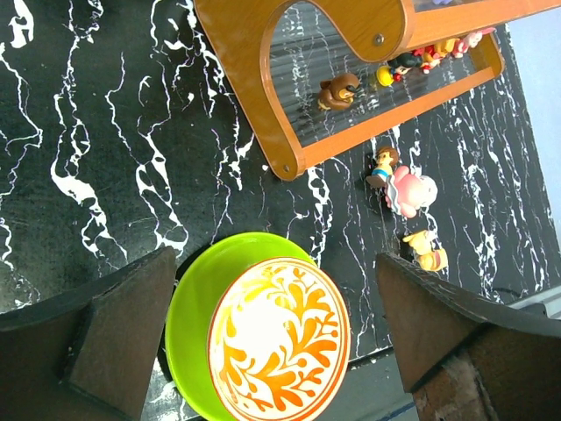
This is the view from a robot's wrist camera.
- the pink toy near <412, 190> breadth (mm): 55
